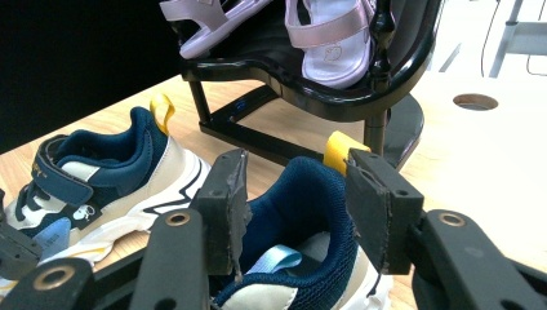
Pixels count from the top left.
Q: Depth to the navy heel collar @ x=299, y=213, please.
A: approximately 171 mm
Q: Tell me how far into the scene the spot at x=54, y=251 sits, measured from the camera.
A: approximately 221 mm
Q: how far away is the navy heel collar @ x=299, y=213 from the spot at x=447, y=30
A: approximately 1847 mm
